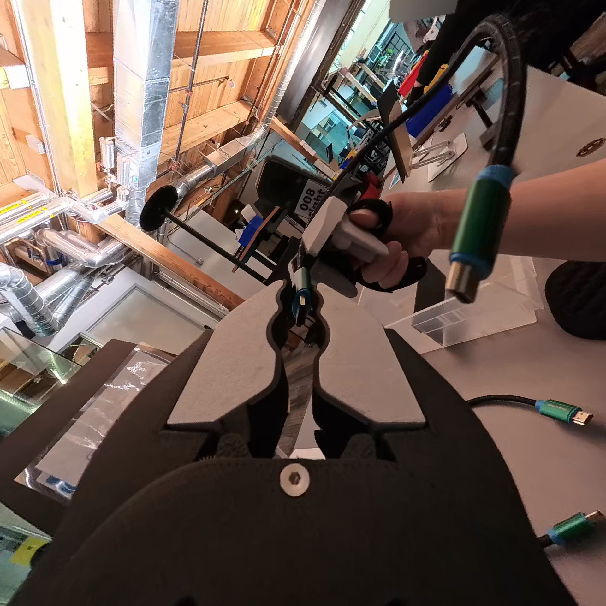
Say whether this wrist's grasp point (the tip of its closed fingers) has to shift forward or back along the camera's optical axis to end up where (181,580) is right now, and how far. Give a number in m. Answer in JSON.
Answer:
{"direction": "back", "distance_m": 0.105}

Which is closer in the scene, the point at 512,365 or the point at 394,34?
the point at 512,365

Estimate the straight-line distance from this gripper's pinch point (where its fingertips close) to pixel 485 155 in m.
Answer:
0.964

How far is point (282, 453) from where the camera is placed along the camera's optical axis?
20.64 inches

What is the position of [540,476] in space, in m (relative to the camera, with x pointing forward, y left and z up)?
(0.246, -0.230, -0.168)

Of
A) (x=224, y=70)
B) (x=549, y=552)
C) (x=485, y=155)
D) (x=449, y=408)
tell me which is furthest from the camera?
(x=224, y=70)

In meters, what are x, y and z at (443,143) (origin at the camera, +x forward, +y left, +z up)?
(1.084, -0.598, 0.681)

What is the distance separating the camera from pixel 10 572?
4.139 m

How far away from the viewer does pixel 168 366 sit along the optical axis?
3.11 inches

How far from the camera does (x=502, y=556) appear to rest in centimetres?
4.1

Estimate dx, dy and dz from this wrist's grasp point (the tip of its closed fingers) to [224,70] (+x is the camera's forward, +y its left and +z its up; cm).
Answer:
(426.8, 136.1, 402.4)

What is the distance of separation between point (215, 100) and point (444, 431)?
633.8cm

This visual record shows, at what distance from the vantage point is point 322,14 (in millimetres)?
4547

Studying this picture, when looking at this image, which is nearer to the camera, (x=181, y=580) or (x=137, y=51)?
(x=181, y=580)

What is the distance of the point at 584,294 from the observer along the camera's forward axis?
29.2 cm

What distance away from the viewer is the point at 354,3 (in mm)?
4562

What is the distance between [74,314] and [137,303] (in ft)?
2.440

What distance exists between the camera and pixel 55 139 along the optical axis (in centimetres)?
218.8

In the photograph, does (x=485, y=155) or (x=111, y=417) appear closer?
(x=111, y=417)

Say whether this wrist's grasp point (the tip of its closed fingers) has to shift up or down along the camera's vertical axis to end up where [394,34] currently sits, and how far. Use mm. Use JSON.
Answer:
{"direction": "up", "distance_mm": 4811}

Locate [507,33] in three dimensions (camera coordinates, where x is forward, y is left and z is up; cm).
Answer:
(8.8, -7.1, 9.4)

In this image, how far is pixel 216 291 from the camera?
10.245 ft

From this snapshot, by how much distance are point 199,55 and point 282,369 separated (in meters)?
4.489

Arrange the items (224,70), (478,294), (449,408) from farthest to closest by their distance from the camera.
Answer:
(224,70) > (478,294) > (449,408)

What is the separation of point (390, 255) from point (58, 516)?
54.2cm

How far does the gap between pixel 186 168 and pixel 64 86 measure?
3021 millimetres

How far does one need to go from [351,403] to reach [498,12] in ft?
6.971
